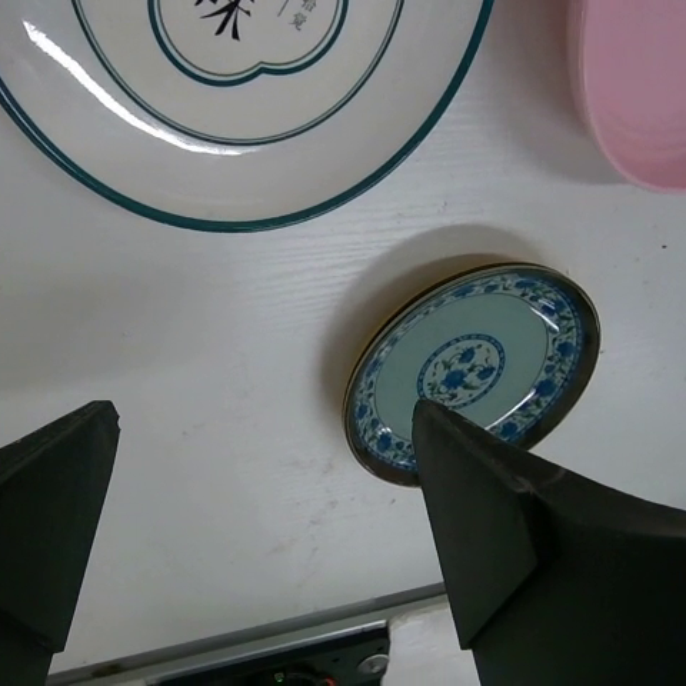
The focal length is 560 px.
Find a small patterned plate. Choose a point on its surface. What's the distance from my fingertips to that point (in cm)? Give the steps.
Where the fingertips would meet: pixel (260, 412), depth ≈ 14.9 cm
Small patterned plate: pixel (499, 343), depth ≈ 31.0 cm
Ahead = object depth - fingertip depth = 31.0 - 14.9 = 16.1 cm
Right of the fingertips ≈ 12.6 cm
Down from the fingertips ≈ -2.0 cm
Straight-line distance = sqrt(ahead^2 + right^2 + down^2) = sqrt(16.1^2 + 12.6^2 + (-2.0)^2) = 20.5 cm
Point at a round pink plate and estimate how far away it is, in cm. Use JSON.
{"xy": [652, 60], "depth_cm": 24.6}
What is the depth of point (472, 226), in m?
0.27
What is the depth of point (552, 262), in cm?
29.9
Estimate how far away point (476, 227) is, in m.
0.28
